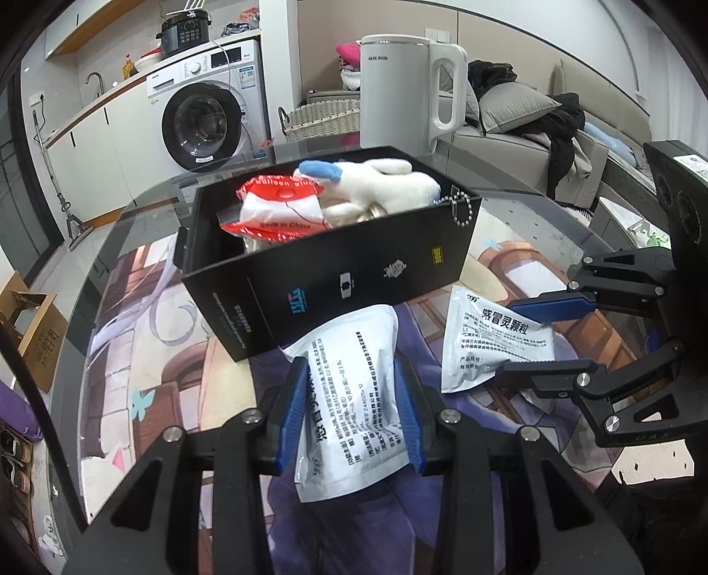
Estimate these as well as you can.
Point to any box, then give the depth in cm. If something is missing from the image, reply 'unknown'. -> [354, 274], 15 cm
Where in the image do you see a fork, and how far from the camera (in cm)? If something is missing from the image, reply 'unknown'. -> unknown
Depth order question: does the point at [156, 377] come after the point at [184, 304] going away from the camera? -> No
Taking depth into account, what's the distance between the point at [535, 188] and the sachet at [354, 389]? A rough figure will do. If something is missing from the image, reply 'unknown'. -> Around 158 cm.
